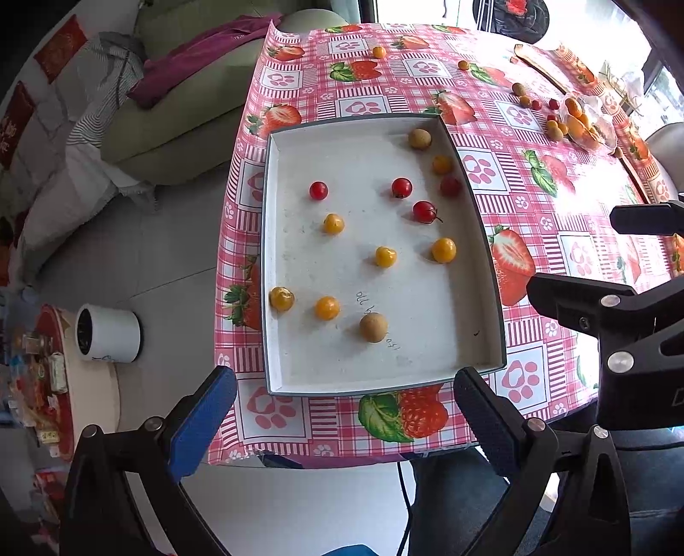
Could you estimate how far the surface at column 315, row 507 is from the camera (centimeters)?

70.0

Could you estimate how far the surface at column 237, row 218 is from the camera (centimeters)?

26.1

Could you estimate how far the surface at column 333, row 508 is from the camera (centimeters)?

69.4

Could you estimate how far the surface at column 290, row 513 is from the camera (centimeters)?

70.0

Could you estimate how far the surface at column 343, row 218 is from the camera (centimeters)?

27.0

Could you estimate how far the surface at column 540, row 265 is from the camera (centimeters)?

23.9

